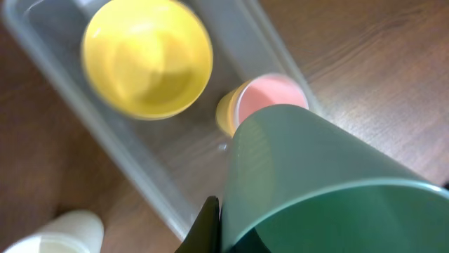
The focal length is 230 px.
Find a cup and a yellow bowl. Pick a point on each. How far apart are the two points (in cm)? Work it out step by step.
Cup: pixel (293, 180), depth ≈ 6.8 cm
Yellow bowl: pixel (147, 52), depth ≈ 26.4 cm
Offset in the image plane ≈ 15.1 cm
Depth offset = 26.4 - 6.8 = 19.6 cm
Total distance = √(offset in the image plane² + depth offset²) = √(15.1² + 19.6²) = 24.7 cm
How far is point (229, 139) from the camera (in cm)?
31.8
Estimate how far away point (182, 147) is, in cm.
30.2
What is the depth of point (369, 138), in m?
0.378
